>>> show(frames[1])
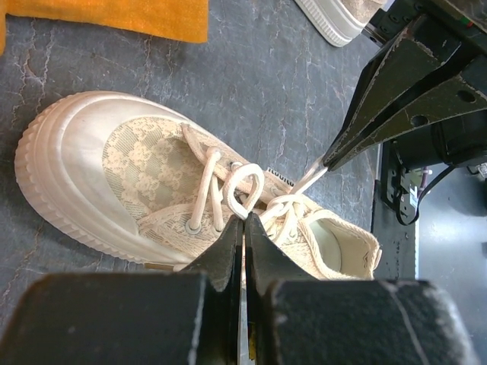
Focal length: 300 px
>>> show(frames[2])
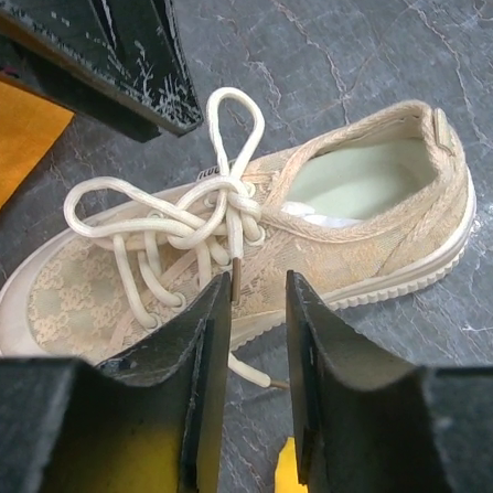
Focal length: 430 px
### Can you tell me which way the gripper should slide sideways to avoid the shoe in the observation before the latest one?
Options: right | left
right

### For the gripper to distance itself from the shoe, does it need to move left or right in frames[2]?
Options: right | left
left

